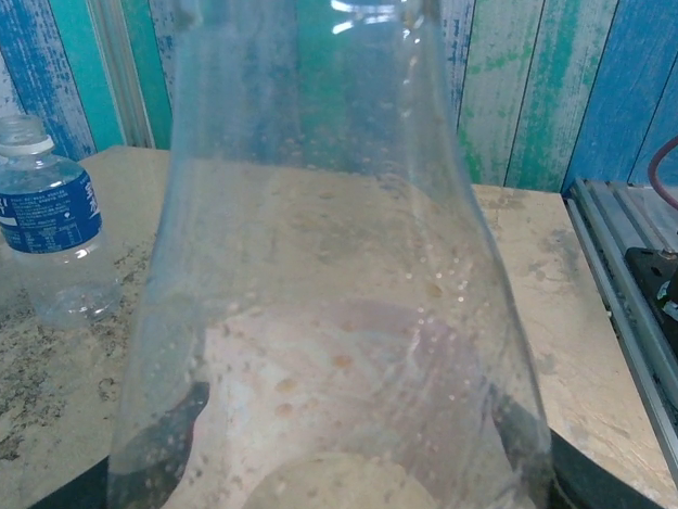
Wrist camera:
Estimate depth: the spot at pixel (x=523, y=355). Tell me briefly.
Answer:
31.6 centimeters.
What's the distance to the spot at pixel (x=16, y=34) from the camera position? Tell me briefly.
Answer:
It's about 55.6 centimeters away.
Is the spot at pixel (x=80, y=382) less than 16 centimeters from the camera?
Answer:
no
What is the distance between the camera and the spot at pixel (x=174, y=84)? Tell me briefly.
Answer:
Somewhere near 71.2 centimeters.
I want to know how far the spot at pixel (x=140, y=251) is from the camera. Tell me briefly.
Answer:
The camera is 43.7 centimeters from the spot at pixel (x=140, y=251).
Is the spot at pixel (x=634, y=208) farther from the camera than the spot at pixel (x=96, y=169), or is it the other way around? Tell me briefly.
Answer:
the spot at pixel (x=96, y=169)
